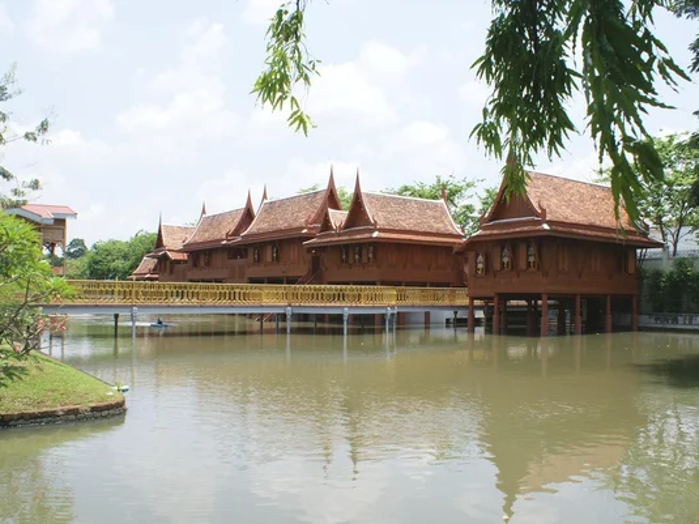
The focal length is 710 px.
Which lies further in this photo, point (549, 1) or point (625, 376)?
point (625, 376)

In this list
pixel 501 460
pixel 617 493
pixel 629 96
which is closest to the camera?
pixel 629 96

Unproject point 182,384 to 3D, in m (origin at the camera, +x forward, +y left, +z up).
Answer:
(14.07, 3.32, -2.44)

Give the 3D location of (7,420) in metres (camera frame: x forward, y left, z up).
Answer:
(9.27, 4.47, -2.07)

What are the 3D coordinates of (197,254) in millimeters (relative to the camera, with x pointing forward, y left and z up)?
(46453, 9932, 512)

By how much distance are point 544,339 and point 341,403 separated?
1505cm

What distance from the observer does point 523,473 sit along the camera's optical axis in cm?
769

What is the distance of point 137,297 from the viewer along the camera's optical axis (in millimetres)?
21843

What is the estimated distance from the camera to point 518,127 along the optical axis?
2927mm

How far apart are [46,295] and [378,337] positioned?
1570cm

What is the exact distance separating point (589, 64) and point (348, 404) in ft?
34.6

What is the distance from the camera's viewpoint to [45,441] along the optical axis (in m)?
8.79

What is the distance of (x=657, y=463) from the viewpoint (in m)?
8.09

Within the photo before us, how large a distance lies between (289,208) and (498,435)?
30.5m

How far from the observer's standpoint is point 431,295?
2914cm

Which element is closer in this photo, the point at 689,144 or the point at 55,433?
the point at 55,433

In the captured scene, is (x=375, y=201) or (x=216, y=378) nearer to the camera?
(x=216, y=378)

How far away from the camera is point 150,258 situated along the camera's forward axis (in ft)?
174

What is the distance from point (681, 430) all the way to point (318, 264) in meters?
26.8

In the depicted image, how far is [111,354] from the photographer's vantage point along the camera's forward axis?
19.7m

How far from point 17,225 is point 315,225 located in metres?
25.9

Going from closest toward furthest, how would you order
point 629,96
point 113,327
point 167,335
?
point 629,96
point 167,335
point 113,327

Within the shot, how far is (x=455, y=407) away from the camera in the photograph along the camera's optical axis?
1165 cm
